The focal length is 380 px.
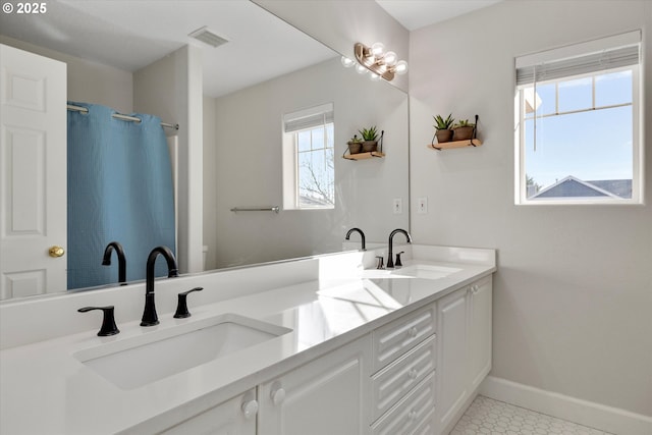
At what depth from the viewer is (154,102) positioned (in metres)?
1.23

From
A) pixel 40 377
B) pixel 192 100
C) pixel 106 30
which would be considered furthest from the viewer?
pixel 192 100

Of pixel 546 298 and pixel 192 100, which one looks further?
pixel 546 298

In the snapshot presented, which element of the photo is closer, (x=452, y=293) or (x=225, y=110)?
(x=225, y=110)

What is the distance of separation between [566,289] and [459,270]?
2.03 ft

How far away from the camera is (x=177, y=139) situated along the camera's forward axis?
131 cm

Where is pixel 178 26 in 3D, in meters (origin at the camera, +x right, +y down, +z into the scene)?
(-0.51, -0.66, 1.30)

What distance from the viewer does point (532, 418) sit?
2213 millimetres

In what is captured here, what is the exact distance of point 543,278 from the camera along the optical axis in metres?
2.27

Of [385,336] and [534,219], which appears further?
[534,219]

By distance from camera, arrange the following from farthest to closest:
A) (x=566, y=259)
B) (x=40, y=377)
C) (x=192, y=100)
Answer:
(x=566, y=259) → (x=192, y=100) → (x=40, y=377)

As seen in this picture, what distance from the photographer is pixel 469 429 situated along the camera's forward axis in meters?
2.09

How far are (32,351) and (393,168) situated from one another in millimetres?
2154

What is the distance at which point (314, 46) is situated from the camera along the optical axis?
1.95m

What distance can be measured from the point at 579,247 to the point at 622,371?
700 millimetres

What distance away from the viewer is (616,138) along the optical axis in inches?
82.6

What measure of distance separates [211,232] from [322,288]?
1.89 feet

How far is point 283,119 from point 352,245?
86cm

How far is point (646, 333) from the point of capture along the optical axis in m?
1.99

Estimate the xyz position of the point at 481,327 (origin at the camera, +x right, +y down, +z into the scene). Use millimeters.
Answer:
(929, 658, 2244)

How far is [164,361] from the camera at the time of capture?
1078 mm

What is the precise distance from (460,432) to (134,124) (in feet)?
7.13

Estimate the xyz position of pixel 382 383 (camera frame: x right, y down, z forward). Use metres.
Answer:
(0.20, 0.58, 1.32)
